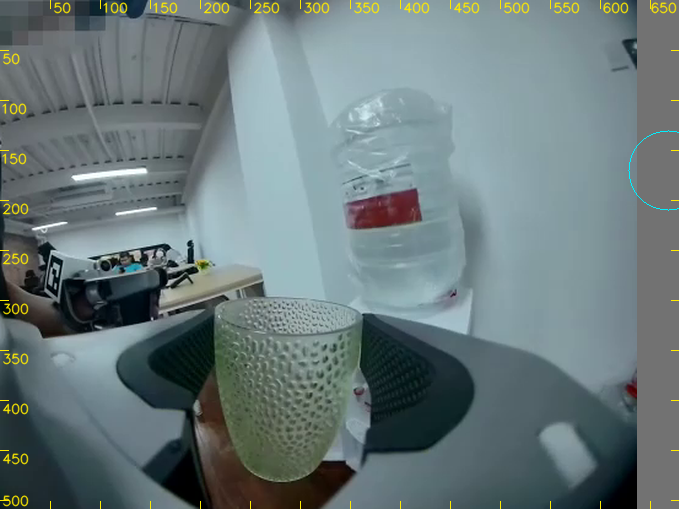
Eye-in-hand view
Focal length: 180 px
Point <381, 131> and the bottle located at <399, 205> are 0.14 m apart.
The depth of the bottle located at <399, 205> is 0.31 m.
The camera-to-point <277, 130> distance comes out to 0.69 m.
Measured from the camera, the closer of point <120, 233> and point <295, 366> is point <295, 366>.
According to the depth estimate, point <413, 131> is 0.26 m from the camera.
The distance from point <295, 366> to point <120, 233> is 6.08 m.
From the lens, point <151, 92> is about 1.20 m away.
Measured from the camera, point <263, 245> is 1.01 m away.
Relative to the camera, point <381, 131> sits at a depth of 0.28 m.
